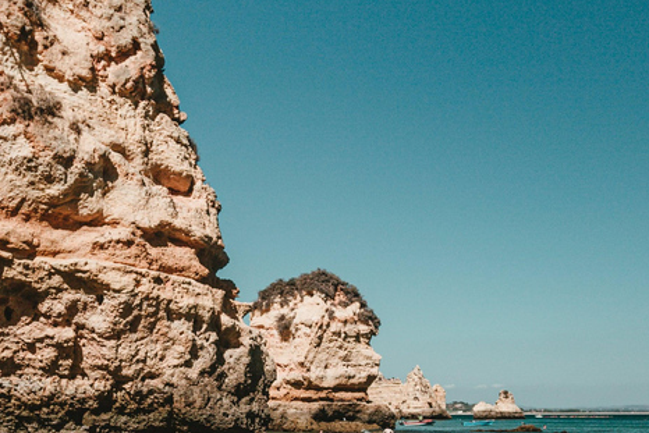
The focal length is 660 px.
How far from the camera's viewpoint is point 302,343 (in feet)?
150

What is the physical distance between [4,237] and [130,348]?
374 cm

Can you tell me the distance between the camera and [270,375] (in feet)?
71.1

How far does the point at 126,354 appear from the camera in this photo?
1539 centimetres

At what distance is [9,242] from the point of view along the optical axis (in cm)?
1404

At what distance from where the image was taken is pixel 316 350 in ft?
149

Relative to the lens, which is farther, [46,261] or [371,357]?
[371,357]

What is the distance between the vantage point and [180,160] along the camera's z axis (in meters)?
18.1

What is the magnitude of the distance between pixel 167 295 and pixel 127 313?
110 centimetres

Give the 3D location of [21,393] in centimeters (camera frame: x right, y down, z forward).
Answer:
(-652, 382, 1438)

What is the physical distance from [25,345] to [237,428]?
231 inches

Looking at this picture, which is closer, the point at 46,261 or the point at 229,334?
the point at 46,261

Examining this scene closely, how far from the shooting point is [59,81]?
1637 cm

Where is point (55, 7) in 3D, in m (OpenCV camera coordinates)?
(-6.83, -5.30, 16.92)

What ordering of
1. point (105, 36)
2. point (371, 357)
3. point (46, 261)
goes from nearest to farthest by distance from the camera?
1. point (46, 261)
2. point (105, 36)
3. point (371, 357)

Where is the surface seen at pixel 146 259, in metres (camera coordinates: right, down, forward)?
(-4.32, 1.06, 16.17)

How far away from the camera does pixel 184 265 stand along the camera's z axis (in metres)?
17.1

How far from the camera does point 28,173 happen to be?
14.4 m

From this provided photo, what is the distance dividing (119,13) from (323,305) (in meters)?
31.6

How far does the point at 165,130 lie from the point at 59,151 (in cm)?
378

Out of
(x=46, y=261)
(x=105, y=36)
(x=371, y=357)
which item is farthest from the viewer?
(x=371, y=357)

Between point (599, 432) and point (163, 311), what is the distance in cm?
5922

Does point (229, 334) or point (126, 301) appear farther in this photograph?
point (229, 334)
